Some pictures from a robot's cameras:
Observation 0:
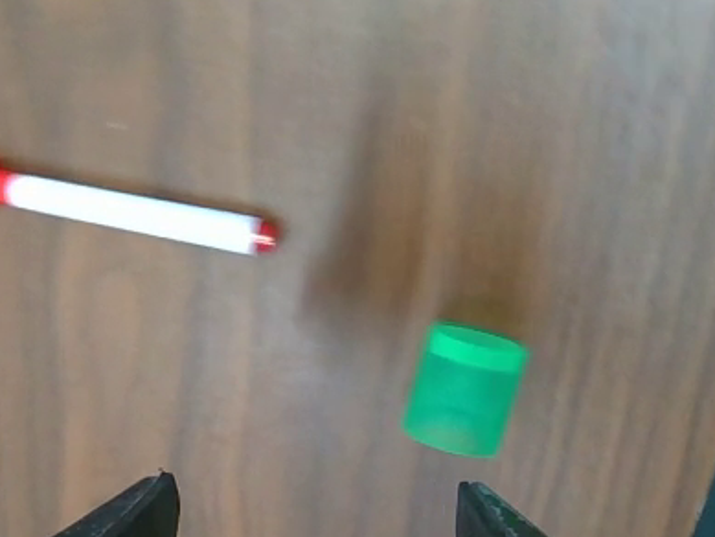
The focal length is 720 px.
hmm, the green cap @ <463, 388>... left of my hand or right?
right
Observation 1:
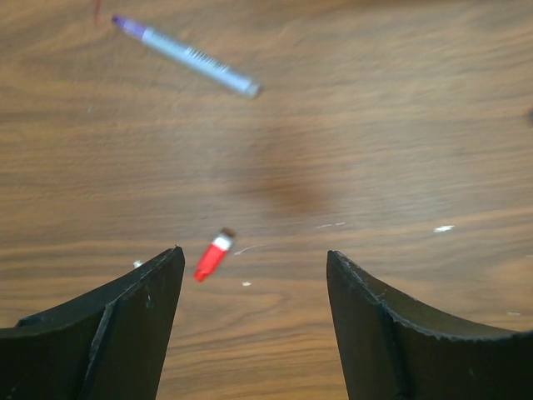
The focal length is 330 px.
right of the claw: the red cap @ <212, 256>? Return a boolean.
false
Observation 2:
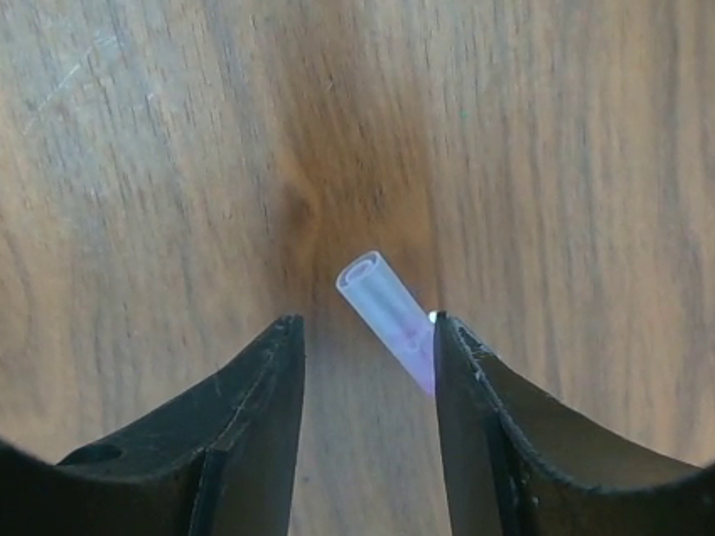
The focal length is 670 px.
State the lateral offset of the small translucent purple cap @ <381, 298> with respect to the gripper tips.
4 mm right
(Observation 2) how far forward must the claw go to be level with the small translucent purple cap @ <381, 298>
approximately 13 mm
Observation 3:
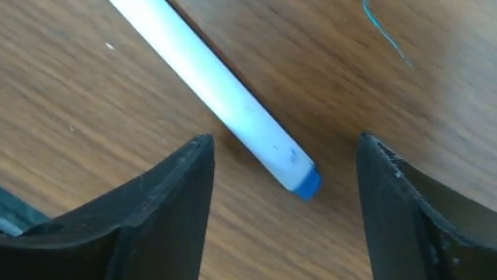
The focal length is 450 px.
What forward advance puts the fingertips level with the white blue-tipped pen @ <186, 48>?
approximately 20 mm
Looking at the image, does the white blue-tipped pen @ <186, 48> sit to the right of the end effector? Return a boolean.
false
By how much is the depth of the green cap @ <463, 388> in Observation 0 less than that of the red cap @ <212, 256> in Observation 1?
57 mm
